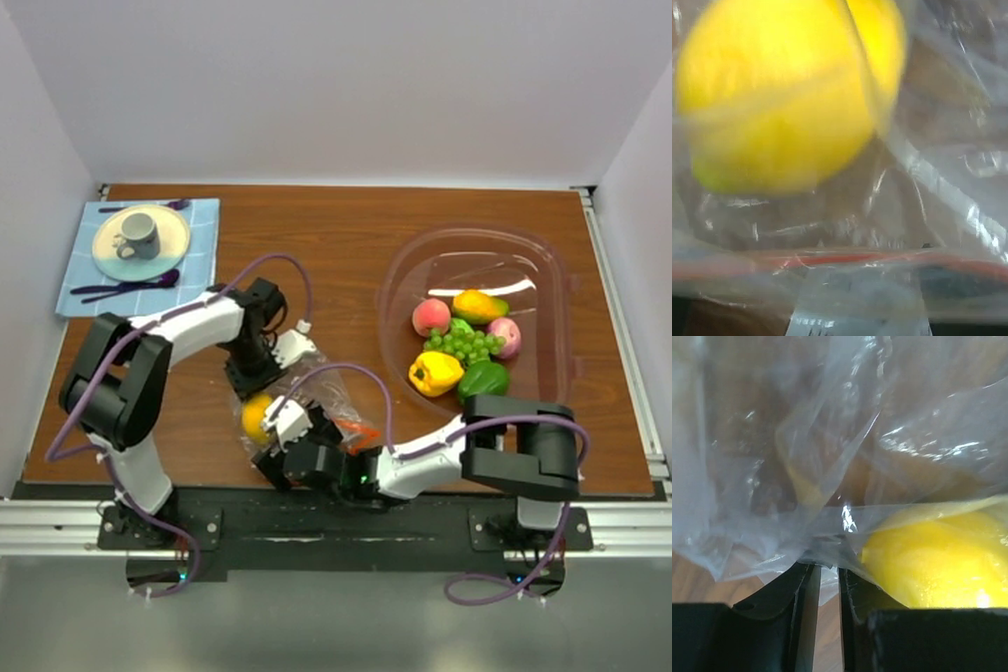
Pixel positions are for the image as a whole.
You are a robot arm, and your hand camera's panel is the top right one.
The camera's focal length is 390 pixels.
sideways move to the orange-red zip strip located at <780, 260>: left 0.9 cm
